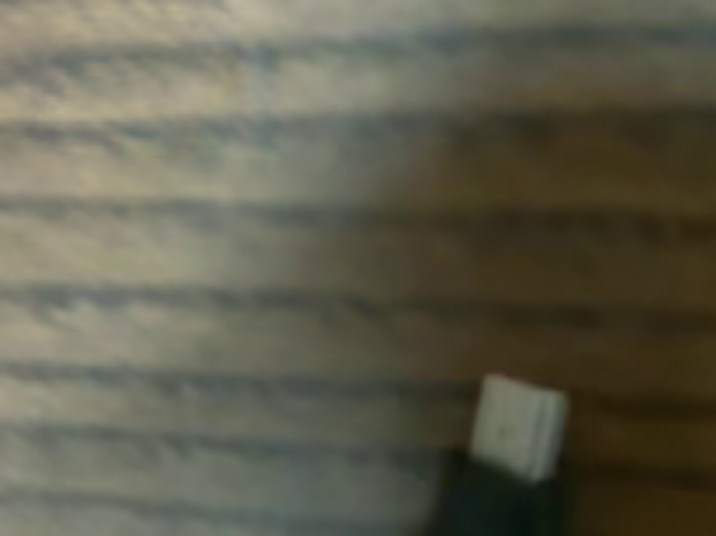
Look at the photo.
**Question:** Distance of the point at (375, 32) from the lens?
**Answer:** Roughly 9.7 centimeters.

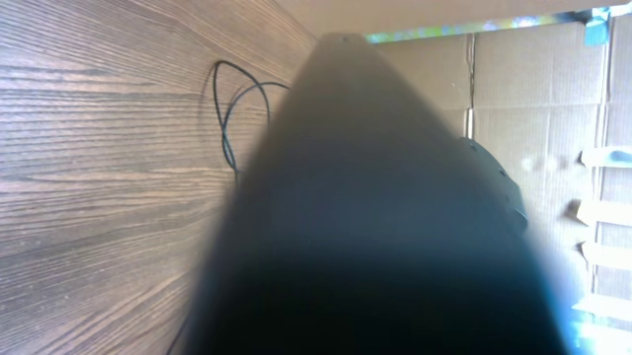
**Question:** Distance of the point at (60, 54) from the lens?
**Answer:** Roughly 33.0 centimeters.

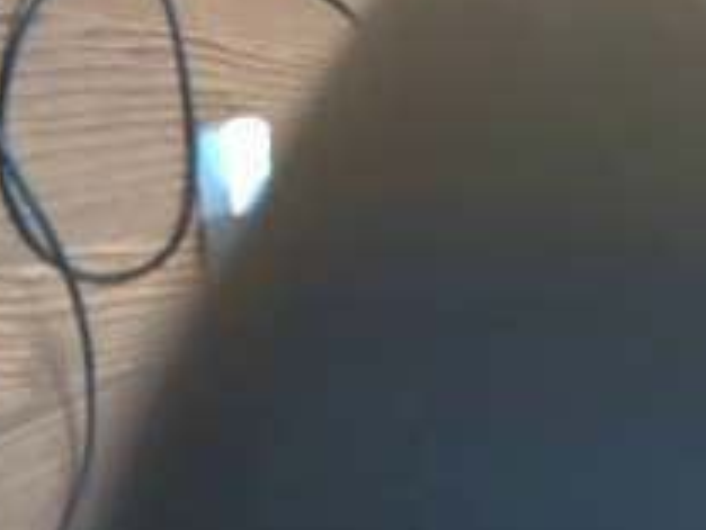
**Question:** Distance of the point at (207, 140) from the lens?
**Answer:** Roughly 69.5 centimeters.

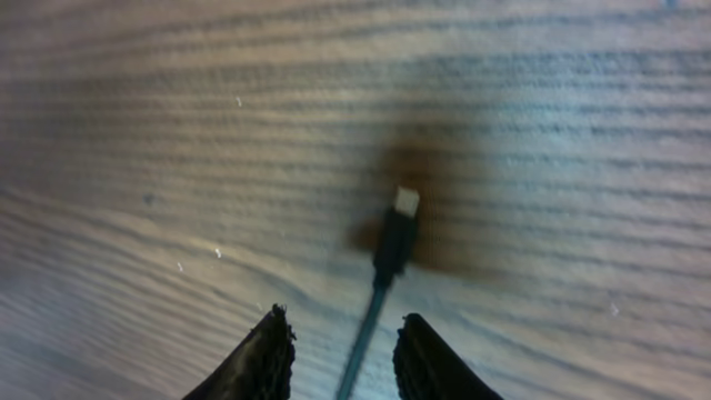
**Question:** Distance of the point at (644, 281) from the lens?
**Answer:** Roughly 10.4 centimeters.

